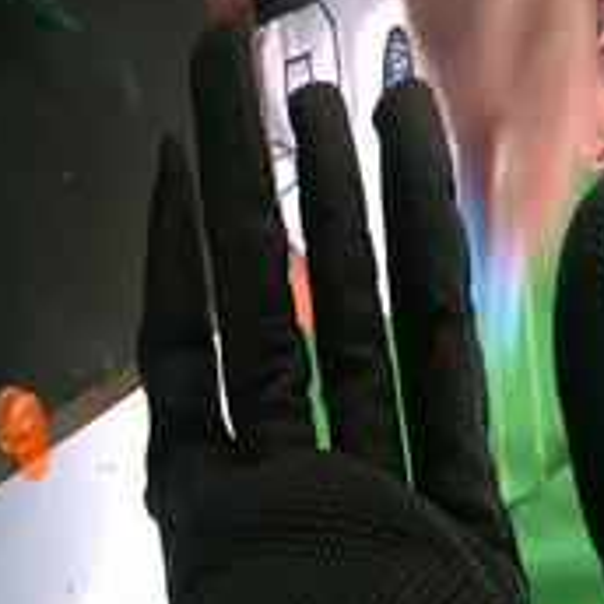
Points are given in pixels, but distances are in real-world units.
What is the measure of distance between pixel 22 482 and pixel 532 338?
52.18 inches

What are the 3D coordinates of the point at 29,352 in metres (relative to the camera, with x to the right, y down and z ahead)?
(-0.098, 0.010, 0.147)

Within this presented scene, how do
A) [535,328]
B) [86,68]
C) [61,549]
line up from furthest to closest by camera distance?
[535,328]
[86,68]
[61,549]

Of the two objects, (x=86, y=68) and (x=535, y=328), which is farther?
(x=535, y=328)

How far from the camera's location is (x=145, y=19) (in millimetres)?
242

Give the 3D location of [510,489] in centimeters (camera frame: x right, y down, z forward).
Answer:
(65.5, 33.1, 120.4)

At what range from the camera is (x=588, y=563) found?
45.14 inches

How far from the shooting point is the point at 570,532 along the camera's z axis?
1159mm

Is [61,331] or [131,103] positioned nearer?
[61,331]

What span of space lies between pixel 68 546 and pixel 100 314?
2.23 inches

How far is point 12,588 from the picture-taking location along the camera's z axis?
0.131 meters

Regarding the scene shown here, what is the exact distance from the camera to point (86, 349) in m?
0.171

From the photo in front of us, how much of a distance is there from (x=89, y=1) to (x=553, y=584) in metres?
1.428

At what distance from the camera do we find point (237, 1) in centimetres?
40.3

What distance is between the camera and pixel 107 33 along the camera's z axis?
0.207 metres

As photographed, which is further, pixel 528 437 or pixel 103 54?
pixel 528 437

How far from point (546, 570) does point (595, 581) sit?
5.38 inches

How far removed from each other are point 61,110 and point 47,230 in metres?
0.033

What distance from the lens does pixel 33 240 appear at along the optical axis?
15.3 cm

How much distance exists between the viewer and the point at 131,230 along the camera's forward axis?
20.7 cm

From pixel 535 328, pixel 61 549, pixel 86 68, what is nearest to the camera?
pixel 61 549

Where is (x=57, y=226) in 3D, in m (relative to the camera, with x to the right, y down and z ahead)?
(-0.099, -0.017, 0.165)

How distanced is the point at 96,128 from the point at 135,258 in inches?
1.53
